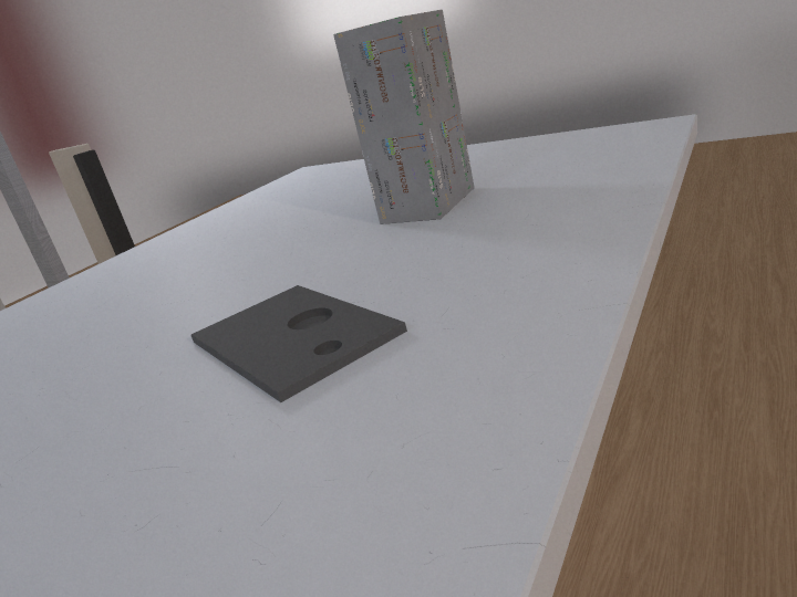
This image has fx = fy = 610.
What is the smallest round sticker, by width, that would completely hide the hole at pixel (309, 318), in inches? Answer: 1.5 inches
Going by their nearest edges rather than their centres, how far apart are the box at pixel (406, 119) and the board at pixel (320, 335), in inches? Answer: 7.4 inches
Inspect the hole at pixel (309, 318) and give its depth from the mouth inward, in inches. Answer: 0.3 inches
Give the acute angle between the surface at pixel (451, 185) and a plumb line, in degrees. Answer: 0°
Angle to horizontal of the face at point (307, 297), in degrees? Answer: 0°
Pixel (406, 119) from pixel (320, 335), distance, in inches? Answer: 11.9 inches
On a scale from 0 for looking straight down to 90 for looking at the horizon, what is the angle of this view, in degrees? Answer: 67°
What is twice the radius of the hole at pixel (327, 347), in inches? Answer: 0.8 inches
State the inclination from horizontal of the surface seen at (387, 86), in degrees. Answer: 90°
